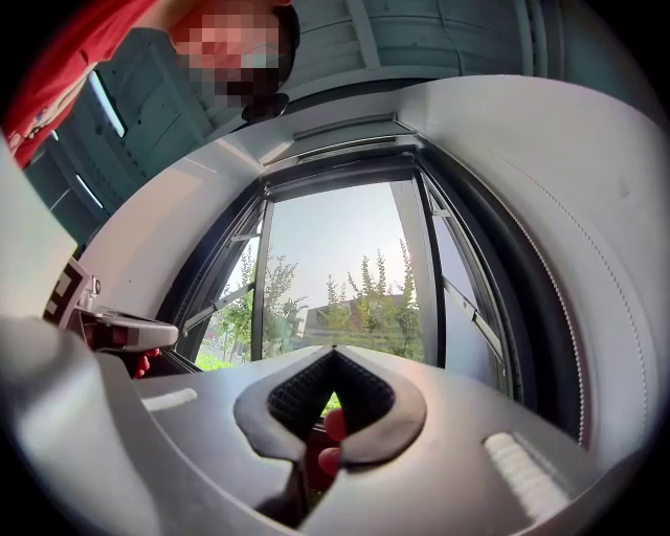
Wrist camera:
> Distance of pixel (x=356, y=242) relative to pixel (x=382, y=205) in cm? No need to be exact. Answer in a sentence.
As the crow flies, pixel (x=382, y=205) to pixel (x=356, y=242) is 18 centimeters.
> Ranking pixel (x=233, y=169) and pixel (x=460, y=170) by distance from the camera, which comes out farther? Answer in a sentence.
Of pixel (x=233, y=169) and pixel (x=460, y=170), the one farther from the camera is pixel (x=233, y=169).
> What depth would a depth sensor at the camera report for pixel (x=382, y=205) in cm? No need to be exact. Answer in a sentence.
The scene depth at pixel (x=382, y=205) is 58 centimeters.
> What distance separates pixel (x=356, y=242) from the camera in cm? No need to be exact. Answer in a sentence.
The depth of pixel (x=356, y=242) is 58 centimeters.
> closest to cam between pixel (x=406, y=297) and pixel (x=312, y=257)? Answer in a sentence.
Depth-wise, of pixel (x=406, y=297) and pixel (x=312, y=257), the nearer is pixel (x=406, y=297).
